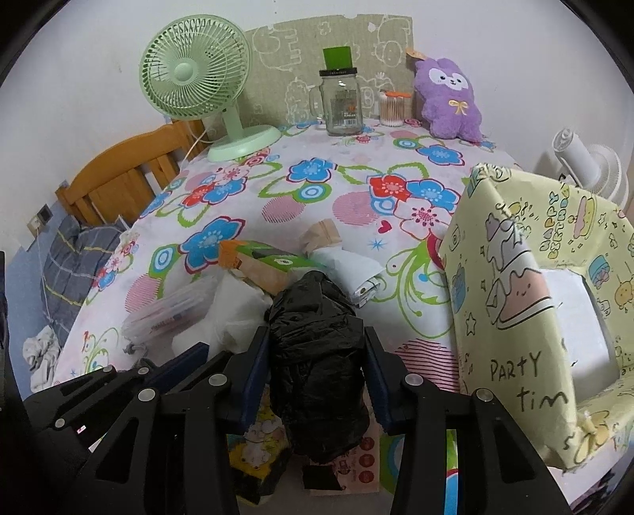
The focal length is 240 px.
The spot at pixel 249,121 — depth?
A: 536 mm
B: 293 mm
A
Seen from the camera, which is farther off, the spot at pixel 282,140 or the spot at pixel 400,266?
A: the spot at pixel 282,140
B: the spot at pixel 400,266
A
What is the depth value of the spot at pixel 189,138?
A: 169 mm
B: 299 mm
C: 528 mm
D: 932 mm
C
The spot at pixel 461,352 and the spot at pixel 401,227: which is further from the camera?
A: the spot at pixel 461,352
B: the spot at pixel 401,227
B
